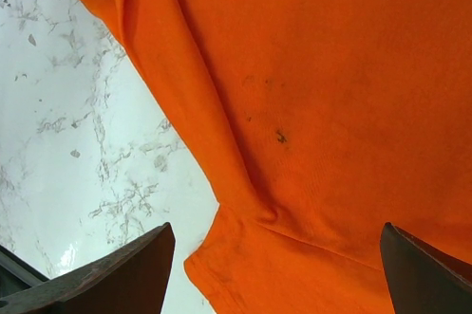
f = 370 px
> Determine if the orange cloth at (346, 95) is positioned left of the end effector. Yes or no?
No
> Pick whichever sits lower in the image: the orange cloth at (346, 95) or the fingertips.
The fingertips
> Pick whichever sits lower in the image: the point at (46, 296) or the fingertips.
The point at (46, 296)
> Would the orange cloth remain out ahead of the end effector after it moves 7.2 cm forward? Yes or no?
Yes
